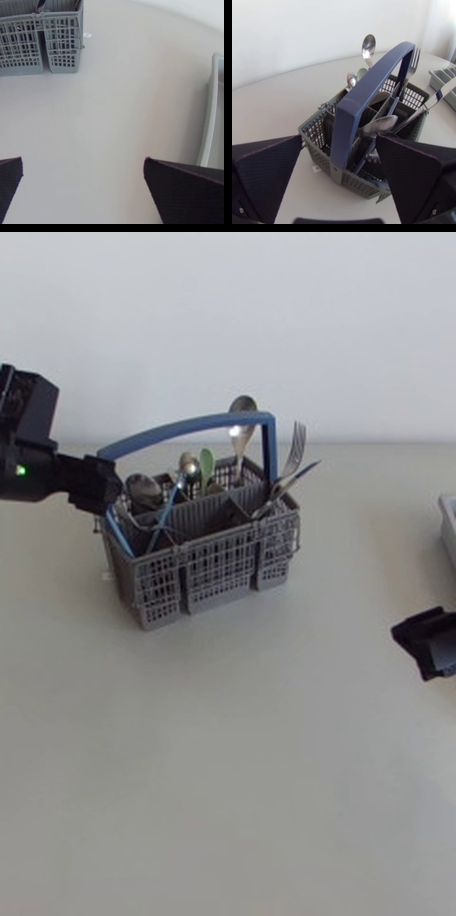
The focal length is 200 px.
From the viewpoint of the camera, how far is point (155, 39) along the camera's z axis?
0.432 metres

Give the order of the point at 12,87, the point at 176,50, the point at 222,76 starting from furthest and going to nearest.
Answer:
1. the point at 176,50
2. the point at 222,76
3. the point at 12,87

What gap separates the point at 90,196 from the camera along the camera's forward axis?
8.60 inches

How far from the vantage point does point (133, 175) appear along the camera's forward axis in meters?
0.241

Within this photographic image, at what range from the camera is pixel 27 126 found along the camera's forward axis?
261mm

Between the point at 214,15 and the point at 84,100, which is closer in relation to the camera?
the point at 84,100

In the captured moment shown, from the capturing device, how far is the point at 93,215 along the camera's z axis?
0.676 ft

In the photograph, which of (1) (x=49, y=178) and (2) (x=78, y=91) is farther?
(2) (x=78, y=91)

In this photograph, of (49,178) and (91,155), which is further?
(91,155)

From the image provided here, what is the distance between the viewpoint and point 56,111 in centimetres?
28.3

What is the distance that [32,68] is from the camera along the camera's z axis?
30.9 centimetres

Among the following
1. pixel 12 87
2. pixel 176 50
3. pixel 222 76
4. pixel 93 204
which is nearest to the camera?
pixel 93 204

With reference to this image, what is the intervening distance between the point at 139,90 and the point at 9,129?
215 millimetres

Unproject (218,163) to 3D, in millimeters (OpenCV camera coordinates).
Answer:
(165, 77, 262)

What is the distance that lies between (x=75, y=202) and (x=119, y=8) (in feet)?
1.660

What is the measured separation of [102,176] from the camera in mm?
235

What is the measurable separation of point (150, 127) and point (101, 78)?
11.9 centimetres

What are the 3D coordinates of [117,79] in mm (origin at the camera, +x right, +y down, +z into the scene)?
(9, -55, 336)

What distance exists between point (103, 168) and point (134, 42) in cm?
28.7

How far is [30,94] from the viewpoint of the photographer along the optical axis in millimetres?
296

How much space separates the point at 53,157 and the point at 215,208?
0.712ft

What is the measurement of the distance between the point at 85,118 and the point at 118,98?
0.066m

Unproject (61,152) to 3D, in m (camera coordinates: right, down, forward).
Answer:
(-0.065, 0.053, 0.247)
